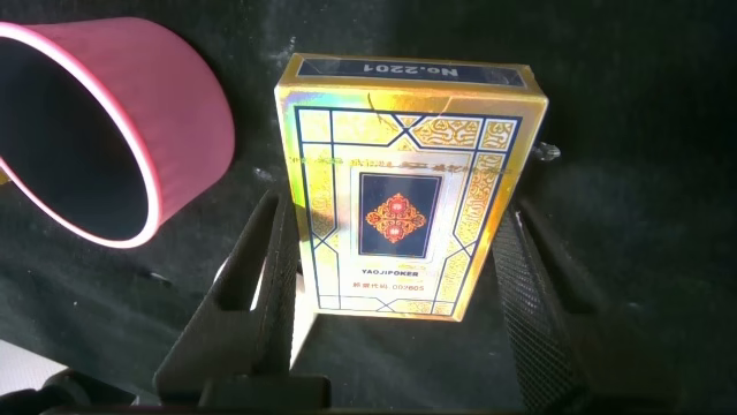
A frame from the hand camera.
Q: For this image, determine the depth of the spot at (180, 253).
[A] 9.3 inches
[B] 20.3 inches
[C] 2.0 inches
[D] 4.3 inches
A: [A]
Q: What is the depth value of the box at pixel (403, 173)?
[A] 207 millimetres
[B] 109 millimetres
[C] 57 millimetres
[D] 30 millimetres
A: [B]
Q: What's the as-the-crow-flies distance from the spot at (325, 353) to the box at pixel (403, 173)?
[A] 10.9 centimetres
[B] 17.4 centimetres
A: [B]
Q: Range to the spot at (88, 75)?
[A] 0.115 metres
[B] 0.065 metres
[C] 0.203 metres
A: [A]
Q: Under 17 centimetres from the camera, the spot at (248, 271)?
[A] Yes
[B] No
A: [A]
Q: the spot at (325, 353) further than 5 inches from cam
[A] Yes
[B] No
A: [A]
